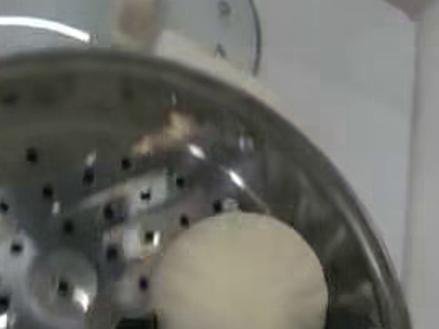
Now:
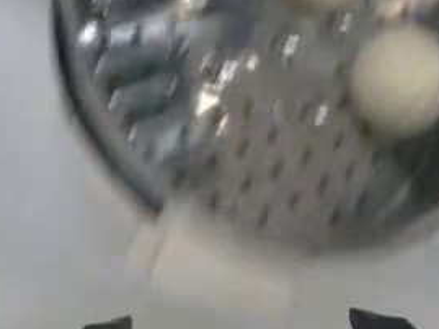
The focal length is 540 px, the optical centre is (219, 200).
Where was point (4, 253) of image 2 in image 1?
out of view
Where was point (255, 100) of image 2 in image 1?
out of view
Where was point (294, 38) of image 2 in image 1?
out of view
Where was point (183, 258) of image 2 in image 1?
out of view
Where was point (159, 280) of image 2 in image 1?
out of view
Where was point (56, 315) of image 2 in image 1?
out of view
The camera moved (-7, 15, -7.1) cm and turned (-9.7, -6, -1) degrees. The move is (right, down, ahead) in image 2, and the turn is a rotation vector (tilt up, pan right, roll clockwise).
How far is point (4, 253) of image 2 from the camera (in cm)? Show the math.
Same point in image 1: out of view, so can't triangulate
Depth ~ 43.8 cm
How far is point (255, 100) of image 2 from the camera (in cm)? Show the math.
Same point in image 1: out of view, so can't triangulate
Depth ~ 35.7 cm
